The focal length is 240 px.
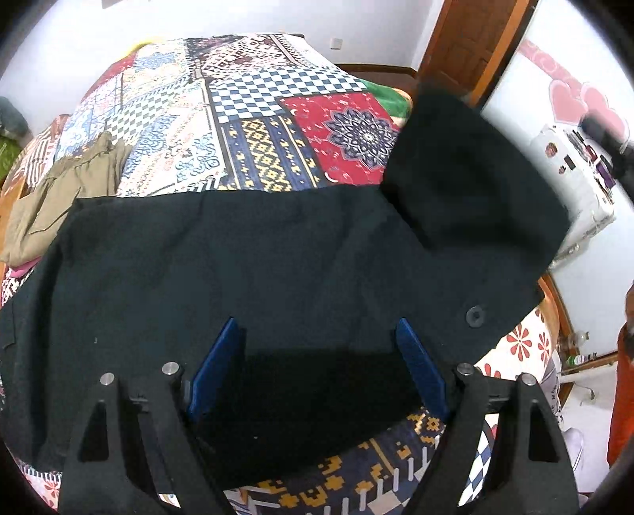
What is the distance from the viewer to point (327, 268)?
6.31 inches

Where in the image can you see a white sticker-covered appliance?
(575,178)

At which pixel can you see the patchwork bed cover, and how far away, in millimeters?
(258, 131), 244 millimeters

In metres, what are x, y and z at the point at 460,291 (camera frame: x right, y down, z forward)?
(0.110, 0.028, 0.166)

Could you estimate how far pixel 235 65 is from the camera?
0.327 m

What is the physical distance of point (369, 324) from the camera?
0.143m

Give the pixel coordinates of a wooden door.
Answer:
(468, 40)

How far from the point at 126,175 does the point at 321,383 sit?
288 millimetres

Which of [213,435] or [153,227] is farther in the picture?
[153,227]

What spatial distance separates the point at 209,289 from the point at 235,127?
0.654 ft

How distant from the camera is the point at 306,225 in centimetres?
17.6

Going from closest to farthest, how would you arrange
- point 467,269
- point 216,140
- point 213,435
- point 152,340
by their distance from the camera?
point 213,435 → point 152,340 → point 467,269 → point 216,140

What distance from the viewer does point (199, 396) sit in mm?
63

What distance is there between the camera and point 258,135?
0.243 metres

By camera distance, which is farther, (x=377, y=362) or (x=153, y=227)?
(x=153, y=227)

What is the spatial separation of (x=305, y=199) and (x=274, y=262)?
63 millimetres

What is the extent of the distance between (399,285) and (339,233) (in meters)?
0.057

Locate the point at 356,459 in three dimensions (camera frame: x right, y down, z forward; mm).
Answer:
(19, 103, 90)

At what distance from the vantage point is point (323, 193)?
199 mm

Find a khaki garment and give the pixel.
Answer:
(60, 198)

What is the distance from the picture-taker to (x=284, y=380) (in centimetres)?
11.8
